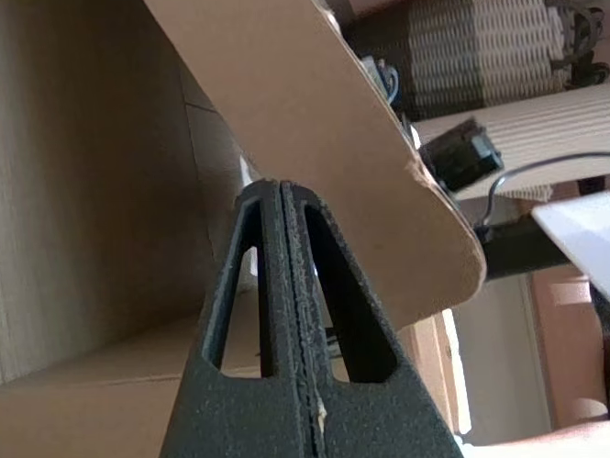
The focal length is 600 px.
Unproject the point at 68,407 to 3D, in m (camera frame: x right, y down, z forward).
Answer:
(-0.073, 0.055, 0.175)

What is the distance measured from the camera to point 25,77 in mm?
235

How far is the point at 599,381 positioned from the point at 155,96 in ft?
4.528

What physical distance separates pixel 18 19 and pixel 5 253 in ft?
0.327

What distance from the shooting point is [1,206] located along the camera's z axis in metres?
0.213

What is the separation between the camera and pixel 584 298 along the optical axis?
4.752ft

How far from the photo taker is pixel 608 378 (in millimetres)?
1440

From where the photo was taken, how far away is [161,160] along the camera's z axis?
1.163 ft

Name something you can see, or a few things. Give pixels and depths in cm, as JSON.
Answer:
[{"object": "wicker basket", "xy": [482, 26], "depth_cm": 119.3}]

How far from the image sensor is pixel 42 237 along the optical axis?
23.5 centimetres

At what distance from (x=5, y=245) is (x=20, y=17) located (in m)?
0.098

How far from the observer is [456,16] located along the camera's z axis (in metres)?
1.225

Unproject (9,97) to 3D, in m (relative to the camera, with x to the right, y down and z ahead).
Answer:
(-0.118, -0.052, 0.224)

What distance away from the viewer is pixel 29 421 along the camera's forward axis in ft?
0.588

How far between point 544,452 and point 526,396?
322 mm
